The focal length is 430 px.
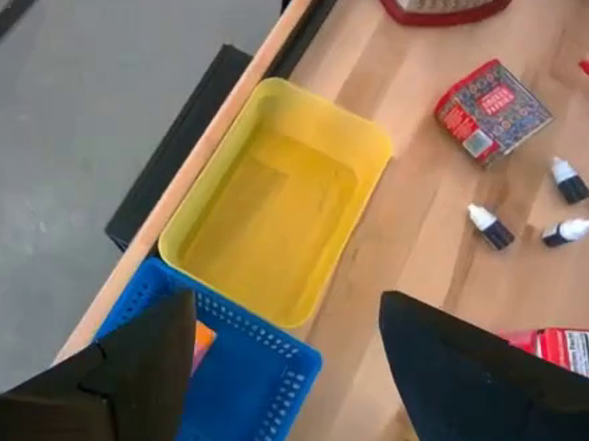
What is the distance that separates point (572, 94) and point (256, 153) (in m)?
0.35

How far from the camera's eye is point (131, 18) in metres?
1.41

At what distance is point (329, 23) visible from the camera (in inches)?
19.12

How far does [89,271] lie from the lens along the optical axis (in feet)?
3.72

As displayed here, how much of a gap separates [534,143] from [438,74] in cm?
12.1

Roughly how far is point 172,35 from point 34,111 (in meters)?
0.50

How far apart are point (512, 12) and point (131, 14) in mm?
1280

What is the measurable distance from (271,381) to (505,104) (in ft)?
1.08

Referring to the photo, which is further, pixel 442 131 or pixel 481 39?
pixel 481 39

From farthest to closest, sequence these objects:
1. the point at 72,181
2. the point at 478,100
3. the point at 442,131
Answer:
the point at 72,181
the point at 442,131
the point at 478,100

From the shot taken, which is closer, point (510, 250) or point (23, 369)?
point (510, 250)

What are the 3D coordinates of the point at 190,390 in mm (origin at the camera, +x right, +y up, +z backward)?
(-86, -142, -348)

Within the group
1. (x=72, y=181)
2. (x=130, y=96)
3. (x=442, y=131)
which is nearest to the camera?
(x=442, y=131)

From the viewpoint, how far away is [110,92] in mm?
1315

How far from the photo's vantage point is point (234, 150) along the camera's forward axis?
39.9cm

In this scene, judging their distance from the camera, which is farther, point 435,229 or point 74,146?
point 74,146

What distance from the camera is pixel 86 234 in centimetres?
116.5

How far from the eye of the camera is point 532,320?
408mm

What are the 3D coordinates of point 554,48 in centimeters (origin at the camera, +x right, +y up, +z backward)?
(28.5, 18.9, -51.1)

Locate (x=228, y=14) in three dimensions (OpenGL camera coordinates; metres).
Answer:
(-0.228, 0.700, -1.465)

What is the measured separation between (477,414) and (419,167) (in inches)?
15.41

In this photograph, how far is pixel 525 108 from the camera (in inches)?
16.73

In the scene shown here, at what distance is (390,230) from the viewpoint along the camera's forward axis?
41.7cm
